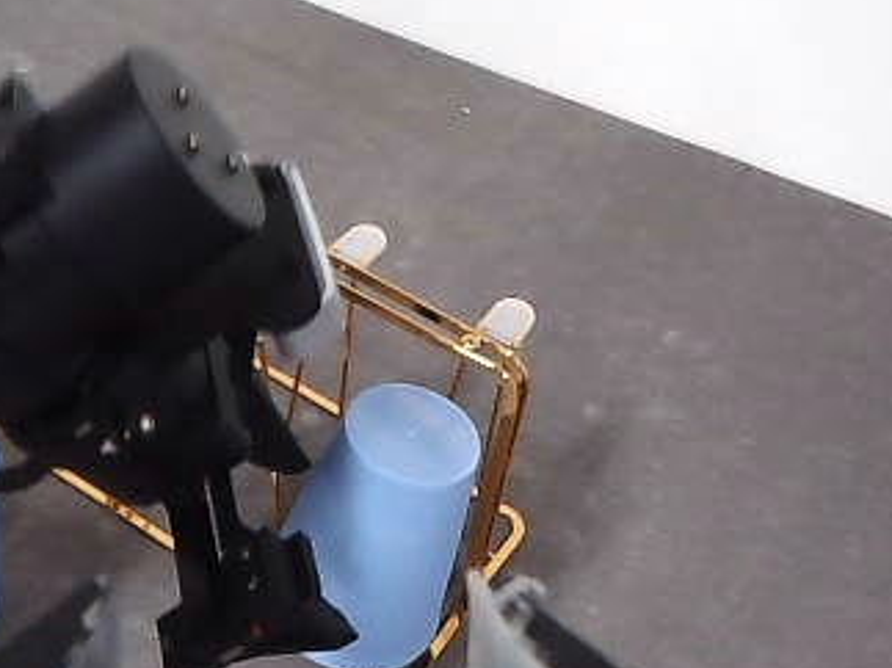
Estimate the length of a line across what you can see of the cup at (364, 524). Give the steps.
True size ≈ 6.7 cm
Endpoints: (296, 507), (456, 548)
Size in the image = √((456 − 296)² + (548 − 507)²) = 165 px
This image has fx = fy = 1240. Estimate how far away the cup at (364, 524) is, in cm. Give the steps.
Depth = focal length × true size ÷ size in the image = 1240 × 6.7 ÷ 165 = 50.4 cm
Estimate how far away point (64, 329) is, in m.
0.34
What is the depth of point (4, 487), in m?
0.42
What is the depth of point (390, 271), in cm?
76.3
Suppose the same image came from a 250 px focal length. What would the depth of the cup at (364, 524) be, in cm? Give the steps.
Depth = focal length × true size ÷ size in the image = 250 × 6.7 ÷ 165 = 10.2 cm
